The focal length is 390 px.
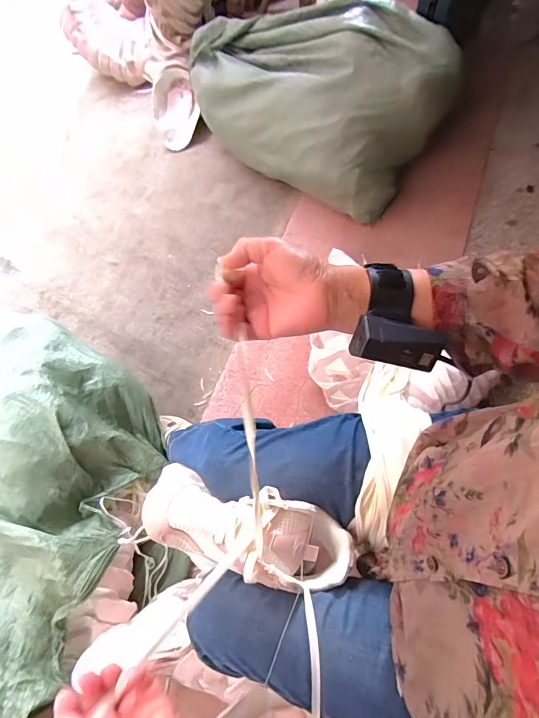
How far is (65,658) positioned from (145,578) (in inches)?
6.79

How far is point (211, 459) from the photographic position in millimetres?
494

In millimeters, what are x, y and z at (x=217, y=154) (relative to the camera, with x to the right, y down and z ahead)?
(-176, -704, 1370)

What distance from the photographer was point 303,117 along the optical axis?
1.00 m

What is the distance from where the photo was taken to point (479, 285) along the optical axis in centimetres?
30.4

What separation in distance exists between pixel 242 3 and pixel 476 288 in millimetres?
1678

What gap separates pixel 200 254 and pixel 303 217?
33.1 cm

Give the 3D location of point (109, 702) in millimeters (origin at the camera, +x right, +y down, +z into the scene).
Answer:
(-121, 261, 294)

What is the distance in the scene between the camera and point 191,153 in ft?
4.53

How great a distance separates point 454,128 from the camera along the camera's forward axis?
119.5 centimetres

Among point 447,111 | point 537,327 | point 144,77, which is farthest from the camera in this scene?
point 144,77

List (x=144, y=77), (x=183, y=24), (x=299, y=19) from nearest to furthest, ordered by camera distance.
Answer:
(x=299, y=19), (x=183, y=24), (x=144, y=77)

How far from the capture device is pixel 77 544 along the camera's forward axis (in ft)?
2.18

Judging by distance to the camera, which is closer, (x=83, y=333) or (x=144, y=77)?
(x=83, y=333)

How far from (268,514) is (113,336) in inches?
33.35

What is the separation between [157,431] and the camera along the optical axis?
868mm

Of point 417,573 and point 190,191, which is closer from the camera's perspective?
point 417,573

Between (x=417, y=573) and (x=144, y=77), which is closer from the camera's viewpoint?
(x=417, y=573)

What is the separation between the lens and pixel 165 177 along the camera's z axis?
53.31 inches

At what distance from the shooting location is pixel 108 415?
828 mm

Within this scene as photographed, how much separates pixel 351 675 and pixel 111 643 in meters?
0.48

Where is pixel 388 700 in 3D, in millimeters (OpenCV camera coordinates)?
(113, 322, 352)

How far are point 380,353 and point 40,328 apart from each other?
78.1 centimetres
